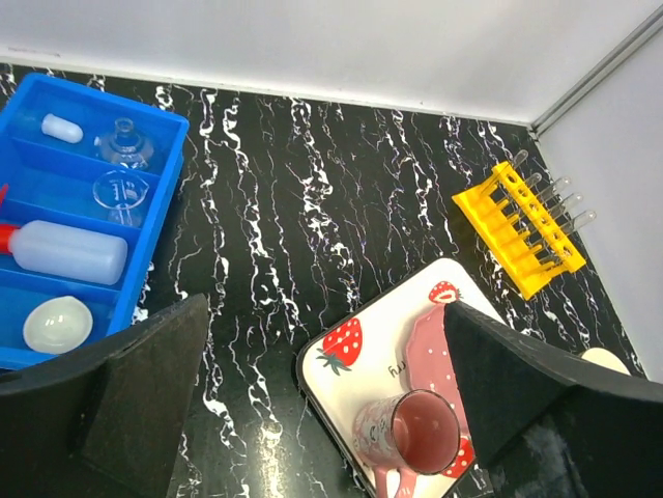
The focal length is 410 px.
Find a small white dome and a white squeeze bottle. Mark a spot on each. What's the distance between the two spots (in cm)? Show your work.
Small white dome: at (56, 324), depth ~ 44.2 cm
White squeeze bottle: at (67, 252), depth ~ 45.6 cm
Offset in the image plane ~ 7.9 cm
Depth offset = 45.6 - 44.2 = 1.4 cm
Straight-line distance = sqrt(offset in the image plane**2 + depth offset**2) = sqrt(7.9**2 + 1.4**2) = 8.0 cm
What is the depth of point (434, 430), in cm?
46.9
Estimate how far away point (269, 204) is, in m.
0.641
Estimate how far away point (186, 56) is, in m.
0.664
